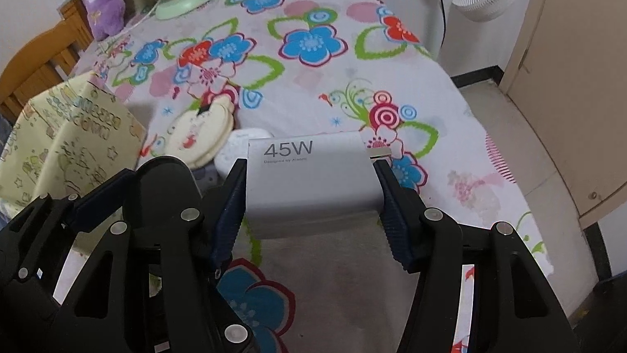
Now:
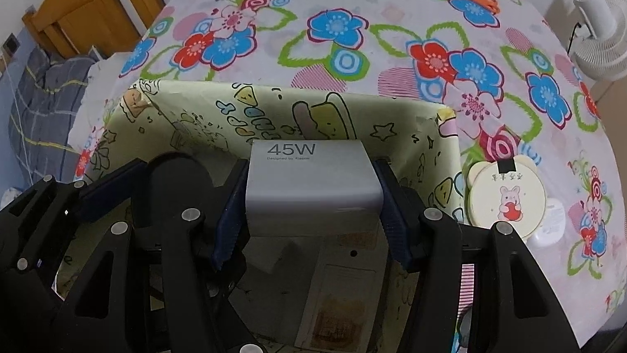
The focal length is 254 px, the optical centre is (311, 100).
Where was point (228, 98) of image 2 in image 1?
[49, 95]
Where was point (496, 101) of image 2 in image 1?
[234, 65]
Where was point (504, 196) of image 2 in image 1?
[190, 131]
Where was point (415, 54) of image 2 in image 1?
[185, 53]
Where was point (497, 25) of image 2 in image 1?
[279, 4]
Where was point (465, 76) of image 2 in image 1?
[215, 56]
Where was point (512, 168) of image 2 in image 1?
[207, 109]
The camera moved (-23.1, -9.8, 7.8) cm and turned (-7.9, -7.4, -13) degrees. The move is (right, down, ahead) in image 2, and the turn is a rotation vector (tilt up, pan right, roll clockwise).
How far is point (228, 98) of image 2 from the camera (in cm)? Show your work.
In image 1: (49, 95)
Lens distortion: too large to triangulate
Depth by eye ≈ 13.0 cm
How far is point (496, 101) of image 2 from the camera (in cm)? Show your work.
In image 1: (234, 65)
Lens distortion: too large to triangulate
Depth by eye ≈ 21.4 cm
